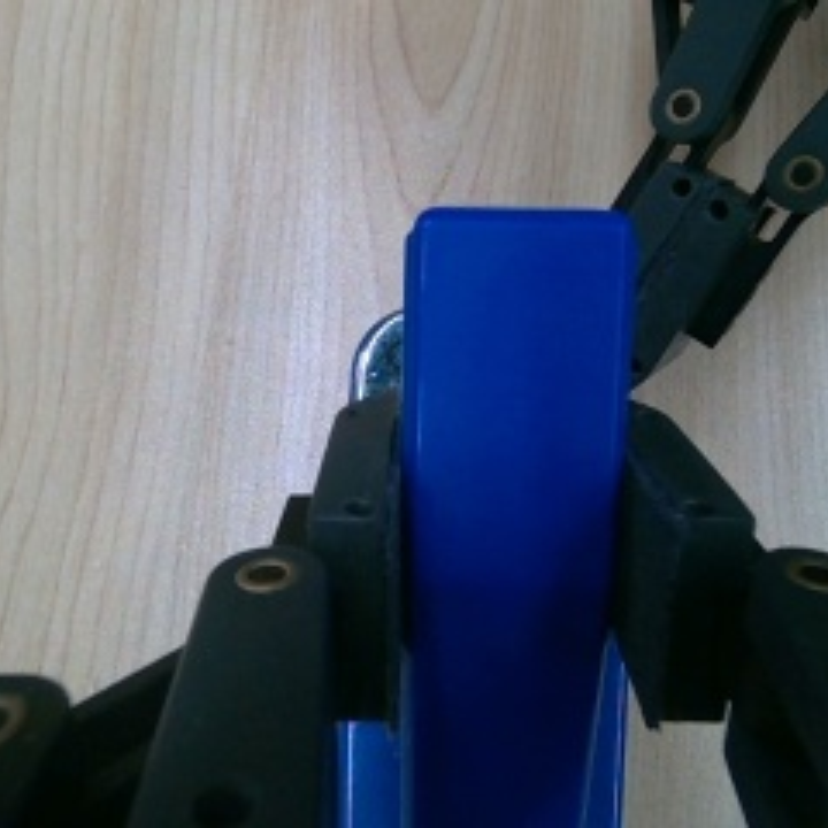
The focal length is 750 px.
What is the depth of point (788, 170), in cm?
10.5
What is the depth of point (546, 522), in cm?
7.2
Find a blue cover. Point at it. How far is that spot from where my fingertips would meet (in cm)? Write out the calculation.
Where the fingertips would meet: pixel (481, 464), depth ≈ 11.4 cm
Blue cover: pixel (515, 346), depth ≈ 7.4 cm
Forward = object depth - fingertip depth = 7.4 - 11.4 = -4.0 cm
Right of the fingertips ≈ 0.0 cm
Down from the fingertips ≈ -1.4 cm
Distance = √(forward² + right² + down²) = √((-4.0)² + 0.0² + (-1.4)²) = 4.2 cm
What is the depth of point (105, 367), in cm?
16.7
